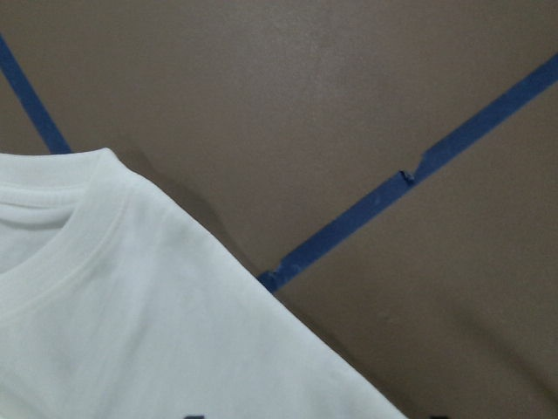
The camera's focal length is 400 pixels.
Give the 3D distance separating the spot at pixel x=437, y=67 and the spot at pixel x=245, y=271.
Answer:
about 0.129 meters
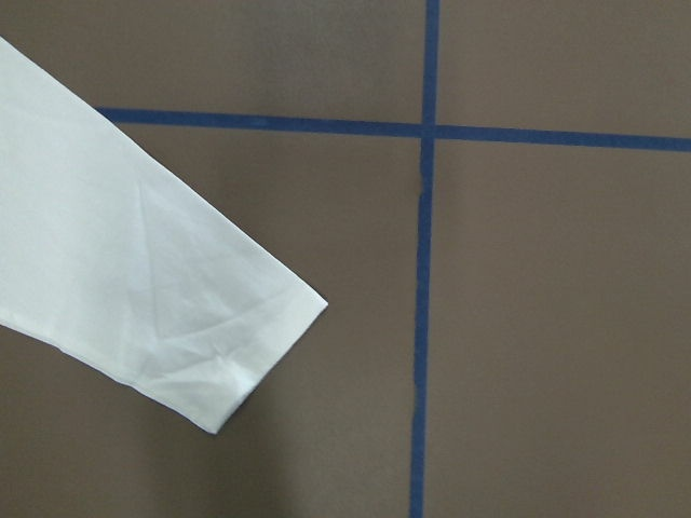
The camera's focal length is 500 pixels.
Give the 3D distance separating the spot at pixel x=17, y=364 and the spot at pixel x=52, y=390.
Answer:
about 0.030 meters
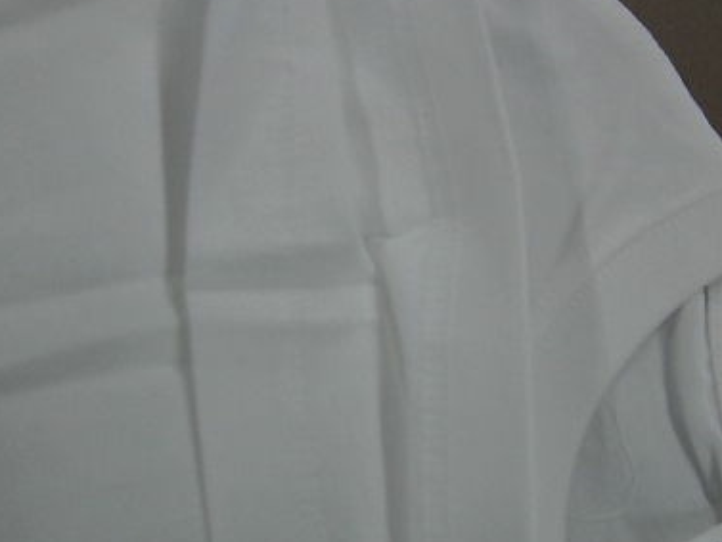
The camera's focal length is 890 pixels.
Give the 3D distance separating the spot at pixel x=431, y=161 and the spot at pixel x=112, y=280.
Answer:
about 0.080 meters
